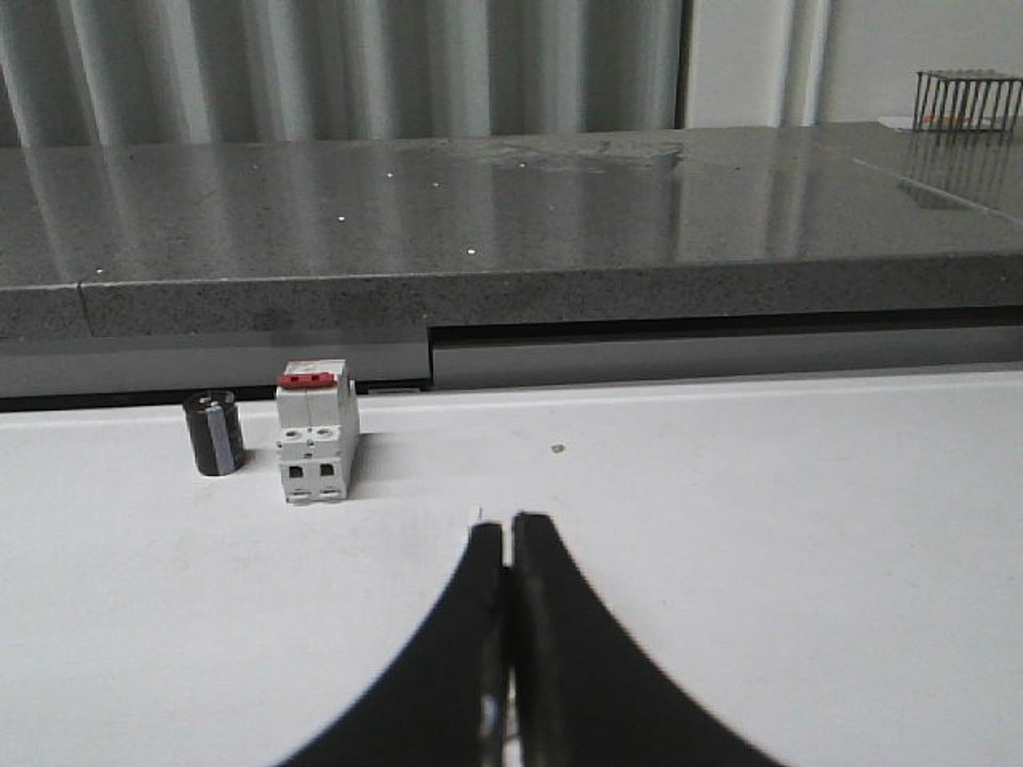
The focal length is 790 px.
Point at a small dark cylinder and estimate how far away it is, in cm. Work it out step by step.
Position in the image: (211, 411)
Edge pixels: (206, 392), (225, 473)
Span in pixels = √((225 − 206)² + (473 − 392)²) = 83 px
True span ≈ 5.1 cm
Distance = focal length × true span ÷ span in pixels = 790 × 5.1 ÷ 83 = 48.5 cm
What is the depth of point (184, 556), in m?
0.42
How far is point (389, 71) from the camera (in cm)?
108.3
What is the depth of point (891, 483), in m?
0.47
